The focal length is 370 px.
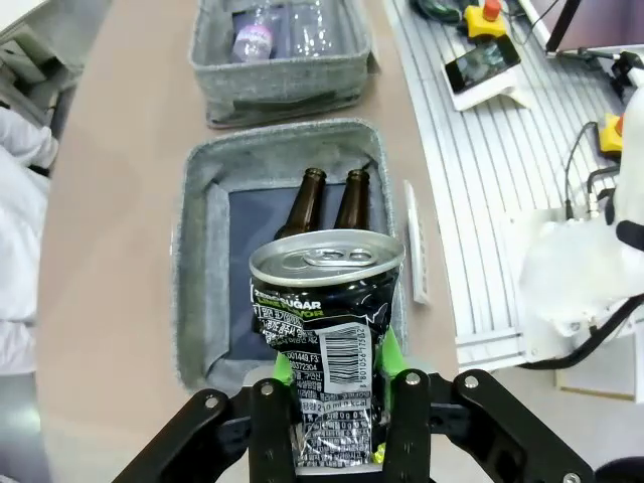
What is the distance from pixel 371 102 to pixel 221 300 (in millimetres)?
325

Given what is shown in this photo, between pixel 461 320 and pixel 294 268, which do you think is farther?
pixel 461 320

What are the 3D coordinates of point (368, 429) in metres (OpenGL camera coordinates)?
(0.015, -0.058, -0.105)

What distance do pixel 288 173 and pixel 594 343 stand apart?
0.515 meters

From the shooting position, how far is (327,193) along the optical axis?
1.430 feet

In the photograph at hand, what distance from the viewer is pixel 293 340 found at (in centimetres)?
10.8

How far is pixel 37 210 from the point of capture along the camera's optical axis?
503 millimetres

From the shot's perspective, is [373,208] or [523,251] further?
[523,251]

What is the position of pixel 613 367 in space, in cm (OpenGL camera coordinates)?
(59.1, -24.6, -54.3)

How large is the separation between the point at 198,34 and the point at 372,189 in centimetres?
30.3

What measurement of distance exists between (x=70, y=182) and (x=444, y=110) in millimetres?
663

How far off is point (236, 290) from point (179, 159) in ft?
0.689

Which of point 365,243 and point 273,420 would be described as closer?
point 273,420

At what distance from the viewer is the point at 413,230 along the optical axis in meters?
0.344

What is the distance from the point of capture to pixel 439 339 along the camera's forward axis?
15.17 inches

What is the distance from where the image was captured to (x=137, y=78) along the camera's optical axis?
53.4 cm

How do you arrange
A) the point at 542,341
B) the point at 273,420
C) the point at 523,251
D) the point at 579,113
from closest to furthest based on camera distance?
1. the point at 273,420
2. the point at 542,341
3. the point at 523,251
4. the point at 579,113

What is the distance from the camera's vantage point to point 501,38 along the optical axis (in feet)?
1.734

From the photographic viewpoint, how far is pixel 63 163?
19.91 inches

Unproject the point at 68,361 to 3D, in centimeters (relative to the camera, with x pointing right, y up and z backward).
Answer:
(-36.3, -16.4, -41.5)

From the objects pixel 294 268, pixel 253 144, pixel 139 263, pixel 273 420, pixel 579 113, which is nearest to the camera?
pixel 273 420

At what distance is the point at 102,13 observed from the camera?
59.16 inches

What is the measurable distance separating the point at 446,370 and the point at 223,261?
0.285 m
